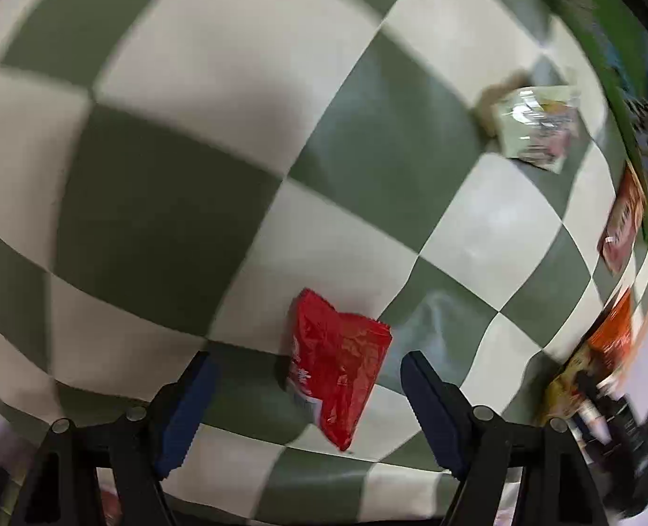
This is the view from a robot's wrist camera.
(1) The crinkled red foil packet at (336, 371) is how far from the camera, in cm?
Solution: 11.7 cm
(2) From this vantage point, how far off is the point at (382, 334), in cm?
Solution: 12.3 cm
(3) quick q: the point at (312, 162) farther from cam than the point at (413, 257)? (Y/N)
Solution: N
(4) does the point at (404, 317) sit closer to the lens than the point at (319, 198) does
(Y/N)
Solution: N
(5) what is distance of the point at (351, 323) to the camera
(Unit: cm)
Solution: 12.7 cm
(6) the depth at the point at (261, 224), in cm?
Solution: 11.1 cm
(7) Distance between the point at (382, 334) and the crinkled red foil packet at (336, 371) please
(Unit: cm)
Solution: 2.6 cm
